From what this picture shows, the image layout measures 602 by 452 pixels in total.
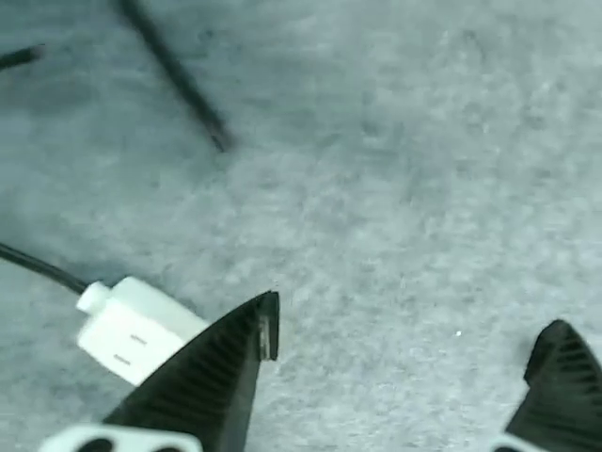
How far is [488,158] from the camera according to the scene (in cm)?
14.1

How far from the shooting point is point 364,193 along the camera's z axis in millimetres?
147

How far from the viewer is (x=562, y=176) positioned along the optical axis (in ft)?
0.47

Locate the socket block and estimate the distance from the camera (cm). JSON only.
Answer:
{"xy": [133, 330], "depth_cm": 15.4}

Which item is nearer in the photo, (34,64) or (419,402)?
(34,64)

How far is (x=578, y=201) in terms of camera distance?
147mm

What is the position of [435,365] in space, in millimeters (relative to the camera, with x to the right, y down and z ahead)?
(52, 58, 178)

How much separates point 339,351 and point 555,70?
12.6cm

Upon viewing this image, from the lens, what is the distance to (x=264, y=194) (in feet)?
0.48

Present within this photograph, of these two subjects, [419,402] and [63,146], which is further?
[419,402]

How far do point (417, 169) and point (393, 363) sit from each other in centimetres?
8.4

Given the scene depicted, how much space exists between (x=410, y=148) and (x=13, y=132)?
13.2 cm

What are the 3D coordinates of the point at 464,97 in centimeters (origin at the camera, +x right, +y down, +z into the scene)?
(4.8, -4.1, 13.4)

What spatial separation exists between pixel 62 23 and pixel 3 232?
79 mm

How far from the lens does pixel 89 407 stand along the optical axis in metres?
0.19

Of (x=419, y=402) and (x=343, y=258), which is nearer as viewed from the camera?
(x=343, y=258)

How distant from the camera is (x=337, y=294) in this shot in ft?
0.54

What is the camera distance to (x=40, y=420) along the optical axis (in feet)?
0.64
